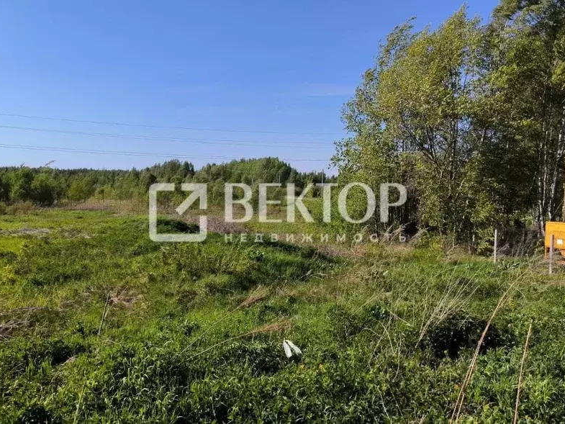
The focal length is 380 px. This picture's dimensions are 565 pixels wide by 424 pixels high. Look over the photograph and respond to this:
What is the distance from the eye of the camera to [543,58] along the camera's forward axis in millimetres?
11517

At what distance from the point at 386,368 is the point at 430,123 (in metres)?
9.08

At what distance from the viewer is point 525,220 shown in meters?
12.9

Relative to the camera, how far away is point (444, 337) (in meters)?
4.08

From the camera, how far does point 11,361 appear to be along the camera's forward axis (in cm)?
334

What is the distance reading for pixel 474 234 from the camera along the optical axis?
11.3 metres

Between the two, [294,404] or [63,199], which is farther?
[63,199]

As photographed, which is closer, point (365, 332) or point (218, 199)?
point (365, 332)

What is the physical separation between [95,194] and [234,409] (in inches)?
1228

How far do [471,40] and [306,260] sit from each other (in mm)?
7949

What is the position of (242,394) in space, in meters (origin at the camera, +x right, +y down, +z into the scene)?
(-0.29, 1.34, 2.75)

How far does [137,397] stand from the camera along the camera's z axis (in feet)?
8.67

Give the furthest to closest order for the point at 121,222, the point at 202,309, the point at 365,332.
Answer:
1. the point at 121,222
2. the point at 202,309
3. the point at 365,332

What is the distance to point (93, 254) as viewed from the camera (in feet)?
27.2

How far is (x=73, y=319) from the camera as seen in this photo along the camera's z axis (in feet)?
16.3

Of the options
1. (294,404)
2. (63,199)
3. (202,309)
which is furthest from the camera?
(63,199)

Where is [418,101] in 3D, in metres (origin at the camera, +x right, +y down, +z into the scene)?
(3.87, -3.14, 10.76)

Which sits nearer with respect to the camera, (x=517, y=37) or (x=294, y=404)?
(x=294, y=404)

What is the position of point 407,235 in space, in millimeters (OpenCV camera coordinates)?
(4234, 809, 12840)

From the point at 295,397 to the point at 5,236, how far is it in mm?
10546

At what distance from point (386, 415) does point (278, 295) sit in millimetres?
3590

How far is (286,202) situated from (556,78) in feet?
35.8

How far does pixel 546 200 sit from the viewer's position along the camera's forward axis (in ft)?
42.3
